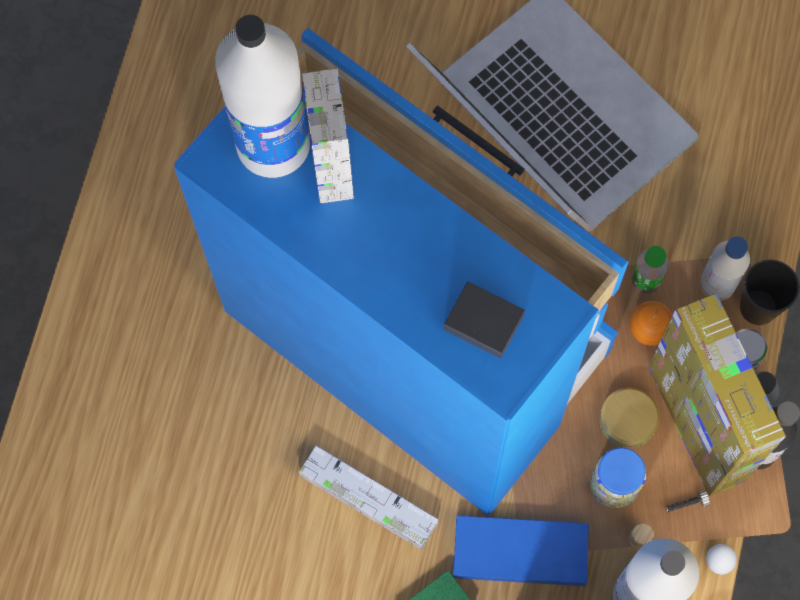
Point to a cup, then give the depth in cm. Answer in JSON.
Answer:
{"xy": [768, 291], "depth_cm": 268.3}

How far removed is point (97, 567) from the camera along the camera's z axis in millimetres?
2581

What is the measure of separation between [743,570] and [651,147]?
1.023 m

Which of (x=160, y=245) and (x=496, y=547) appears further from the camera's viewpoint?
(x=160, y=245)

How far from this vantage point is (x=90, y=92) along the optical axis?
12.142 ft

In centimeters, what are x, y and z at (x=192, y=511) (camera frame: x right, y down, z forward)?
(-30.1, 30.6, 260.4)

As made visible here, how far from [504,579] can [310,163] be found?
746 millimetres

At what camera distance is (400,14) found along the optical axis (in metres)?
2.835

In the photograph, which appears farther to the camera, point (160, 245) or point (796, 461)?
point (796, 461)

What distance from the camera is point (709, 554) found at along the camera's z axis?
2.548 m

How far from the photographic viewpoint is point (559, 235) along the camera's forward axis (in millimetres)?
2127

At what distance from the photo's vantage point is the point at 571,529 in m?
2.561

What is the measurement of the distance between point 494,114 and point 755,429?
70.6 cm

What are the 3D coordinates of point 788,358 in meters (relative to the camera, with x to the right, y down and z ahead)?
(0.761, 0.115, 3.521)

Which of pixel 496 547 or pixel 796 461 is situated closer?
pixel 496 547

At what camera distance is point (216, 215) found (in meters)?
2.185

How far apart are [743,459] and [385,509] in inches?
20.41

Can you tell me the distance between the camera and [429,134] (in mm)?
2166
